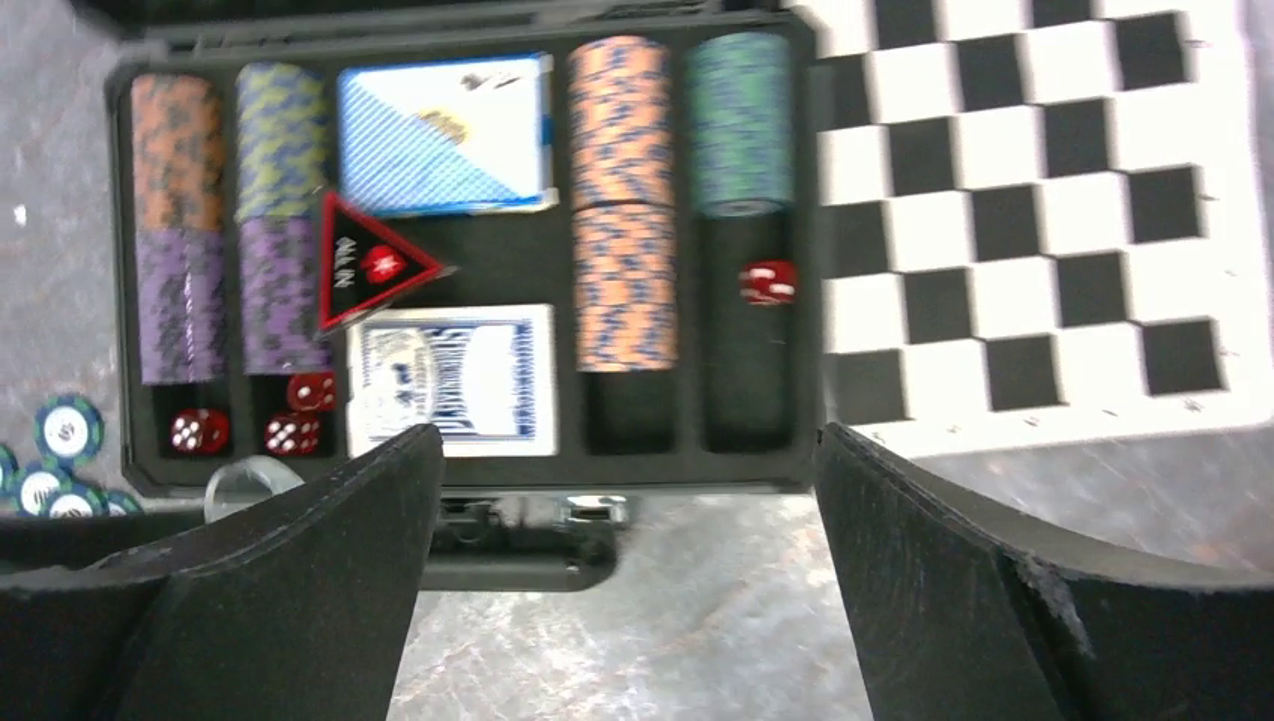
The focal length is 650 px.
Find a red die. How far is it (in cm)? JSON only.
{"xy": [766, 278], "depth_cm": 28.6}
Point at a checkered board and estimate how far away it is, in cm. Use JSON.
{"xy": [1046, 289], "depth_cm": 31.9}
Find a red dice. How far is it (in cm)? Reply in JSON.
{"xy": [200, 424], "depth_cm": 31.0}
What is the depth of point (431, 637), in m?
0.350
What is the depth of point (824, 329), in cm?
27.8
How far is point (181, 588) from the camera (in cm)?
6.4
